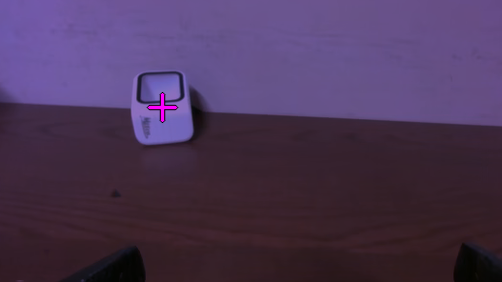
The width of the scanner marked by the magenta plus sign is 8.7 centimetres.
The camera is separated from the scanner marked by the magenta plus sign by 46.3 centimetres.
